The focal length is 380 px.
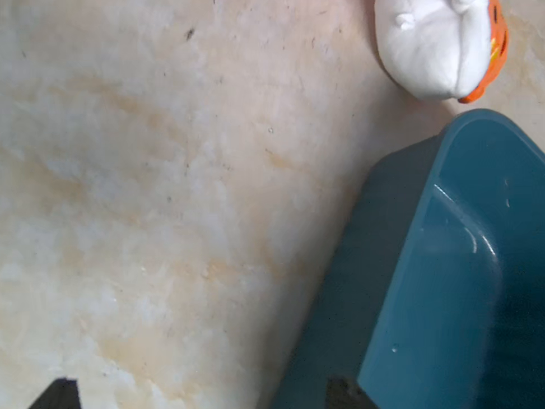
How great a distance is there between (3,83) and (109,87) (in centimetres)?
4.9

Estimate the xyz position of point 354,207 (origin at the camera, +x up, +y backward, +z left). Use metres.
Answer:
(-0.001, -0.253, -0.050)

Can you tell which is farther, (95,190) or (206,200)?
(206,200)

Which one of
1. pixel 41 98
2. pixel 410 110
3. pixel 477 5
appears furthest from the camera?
pixel 410 110

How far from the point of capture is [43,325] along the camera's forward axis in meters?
0.157

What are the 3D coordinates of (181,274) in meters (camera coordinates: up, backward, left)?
(-0.034, -0.192, 0.049)

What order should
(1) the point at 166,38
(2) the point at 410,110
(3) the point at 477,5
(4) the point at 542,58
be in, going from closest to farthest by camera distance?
1. (1) the point at 166,38
2. (3) the point at 477,5
3. (2) the point at 410,110
4. (4) the point at 542,58

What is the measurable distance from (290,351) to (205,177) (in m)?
0.104

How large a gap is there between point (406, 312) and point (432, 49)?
0.156 meters

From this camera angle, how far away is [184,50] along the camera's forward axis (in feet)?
0.668

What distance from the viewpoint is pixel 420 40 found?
0.786ft

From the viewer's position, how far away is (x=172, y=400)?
0.184 metres

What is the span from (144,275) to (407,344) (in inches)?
6.99

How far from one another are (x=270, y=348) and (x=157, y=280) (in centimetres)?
7.4

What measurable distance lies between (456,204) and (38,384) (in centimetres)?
28.3

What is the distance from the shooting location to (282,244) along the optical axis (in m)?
0.225

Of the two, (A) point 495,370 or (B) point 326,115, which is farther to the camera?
(A) point 495,370

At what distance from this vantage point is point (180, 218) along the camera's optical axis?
0.194 m

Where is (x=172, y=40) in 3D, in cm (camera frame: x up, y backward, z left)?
(8.7, -20.1, 5.7)

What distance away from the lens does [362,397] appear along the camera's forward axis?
89 millimetres

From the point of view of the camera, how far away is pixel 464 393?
28.7cm

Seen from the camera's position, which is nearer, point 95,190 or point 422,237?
point 95,190

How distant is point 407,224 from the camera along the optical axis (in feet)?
0.640
